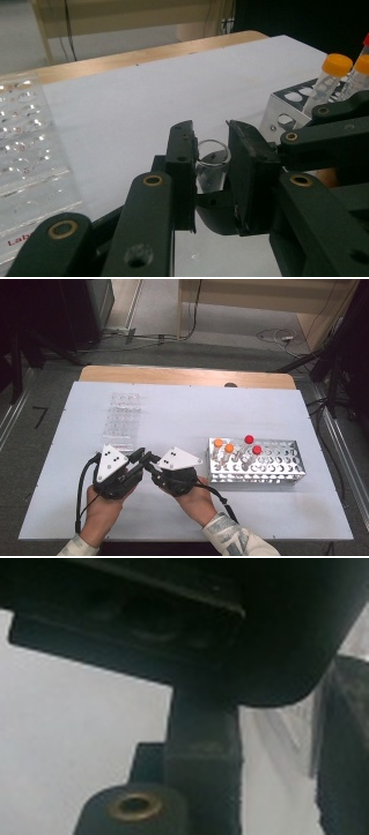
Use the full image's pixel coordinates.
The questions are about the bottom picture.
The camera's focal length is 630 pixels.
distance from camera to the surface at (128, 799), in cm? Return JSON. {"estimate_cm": 9}
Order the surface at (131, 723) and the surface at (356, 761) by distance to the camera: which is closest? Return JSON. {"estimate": "surface at (356, 761)"}
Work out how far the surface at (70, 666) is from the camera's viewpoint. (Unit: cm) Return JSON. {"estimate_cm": 28}
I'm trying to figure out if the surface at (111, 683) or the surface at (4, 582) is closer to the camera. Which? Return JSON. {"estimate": "surface at (4, 582)"}
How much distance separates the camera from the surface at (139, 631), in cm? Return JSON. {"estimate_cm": 9}
